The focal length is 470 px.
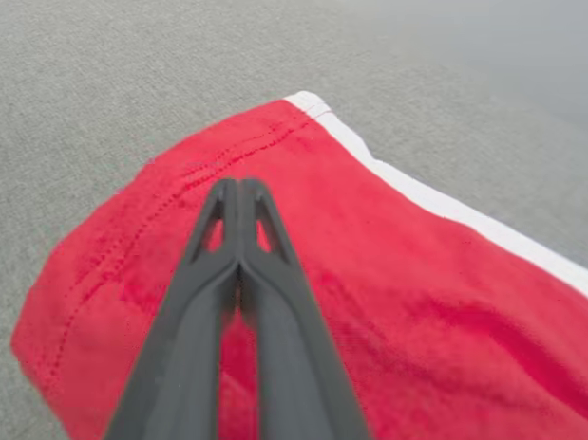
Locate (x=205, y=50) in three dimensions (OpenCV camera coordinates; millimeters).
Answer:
(-60, -117, 304)

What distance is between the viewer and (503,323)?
12.5 cm

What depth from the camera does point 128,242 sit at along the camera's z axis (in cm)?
13.0

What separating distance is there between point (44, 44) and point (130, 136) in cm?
12.5

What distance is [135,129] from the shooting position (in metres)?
0.243

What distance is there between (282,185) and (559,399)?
0.091 m

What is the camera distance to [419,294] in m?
0.129

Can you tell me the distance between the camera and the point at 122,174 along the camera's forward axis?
220 millimetres

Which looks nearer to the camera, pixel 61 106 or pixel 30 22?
pixel 61 106

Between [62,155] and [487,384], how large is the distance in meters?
0.208

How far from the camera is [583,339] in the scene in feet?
0.437

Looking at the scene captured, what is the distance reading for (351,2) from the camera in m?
0.740

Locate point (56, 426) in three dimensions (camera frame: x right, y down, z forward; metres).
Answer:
(-0.078, 0.068, 0.152)

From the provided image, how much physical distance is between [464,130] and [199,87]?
162 millimetres

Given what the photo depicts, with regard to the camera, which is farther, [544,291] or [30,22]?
[30,22]

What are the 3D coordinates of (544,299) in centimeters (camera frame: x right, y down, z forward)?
(6.8, 2.1, 13.6)

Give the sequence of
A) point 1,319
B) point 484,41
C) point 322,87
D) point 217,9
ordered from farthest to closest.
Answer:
point 484,41 > point 217,9 > point 322,87 > point 1,319

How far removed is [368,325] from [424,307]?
15mm

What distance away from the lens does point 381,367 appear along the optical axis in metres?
0.122

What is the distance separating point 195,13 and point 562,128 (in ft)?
0.893

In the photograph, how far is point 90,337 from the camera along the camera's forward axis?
120mm

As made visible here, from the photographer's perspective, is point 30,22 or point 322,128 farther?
point 30,22

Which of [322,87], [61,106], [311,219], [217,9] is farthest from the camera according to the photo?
[217,9]
